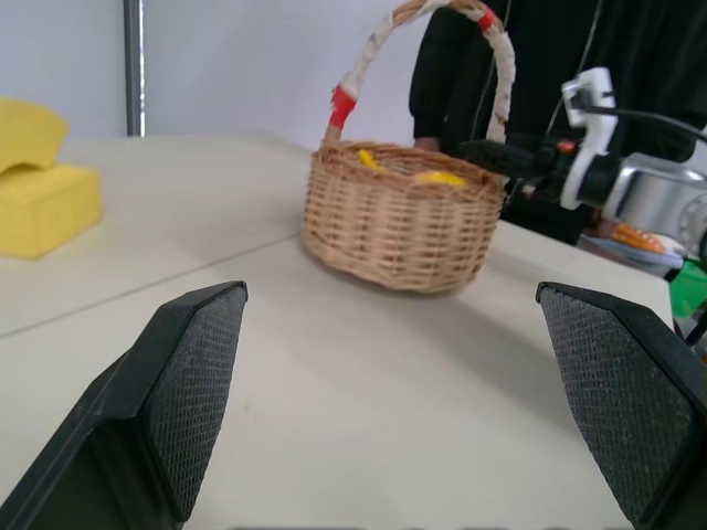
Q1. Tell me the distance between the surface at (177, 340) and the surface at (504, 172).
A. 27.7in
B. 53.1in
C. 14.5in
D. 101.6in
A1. C

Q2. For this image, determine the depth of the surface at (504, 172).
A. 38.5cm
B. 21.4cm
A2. A

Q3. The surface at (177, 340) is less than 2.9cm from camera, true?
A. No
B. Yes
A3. A

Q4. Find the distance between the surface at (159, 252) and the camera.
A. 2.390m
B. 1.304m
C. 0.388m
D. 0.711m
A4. C

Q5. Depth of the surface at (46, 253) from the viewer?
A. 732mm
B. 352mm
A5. B

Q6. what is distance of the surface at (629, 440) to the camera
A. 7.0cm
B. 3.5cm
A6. A

